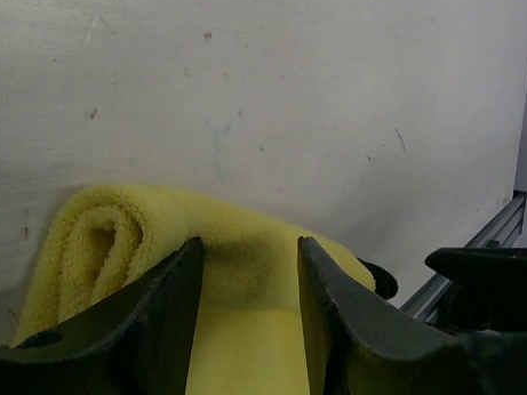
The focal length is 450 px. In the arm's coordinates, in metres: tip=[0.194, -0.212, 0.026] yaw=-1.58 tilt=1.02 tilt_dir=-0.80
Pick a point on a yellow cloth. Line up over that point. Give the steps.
Yellow cloth: at (247, 392)
Where the gripper would land: (232, 238)
Offset right in the picture ~ 0.012 m
Offset up in the picture ~ -0.070 m
Picture right, in the arm's axes = (cos(yaw), sin(yaw)) = (cos(-1.58), sin(-1.58)) = (-0.009, -1.000)
Picture up, in the arm's axes = (-sin(yaw), cos(yaw)) = (1.000, -0.009)
Move = offset right * picture right + offset up * picture up = 0.012 * (-0.009, -1.000) + (-0.070) * (1.000, -0.009) = (-0.070, -0.011) m
New position = tip + move = (0.194, -0.212) + (-0.070, -0.011) = (0.124, -0.223) m
Distance to move = sqrt((-0.070)**2 + (-0.011)**2) = 0.071 m
Lined up before moving (within 0.02 m)? 0.071 >= 0.02, so no
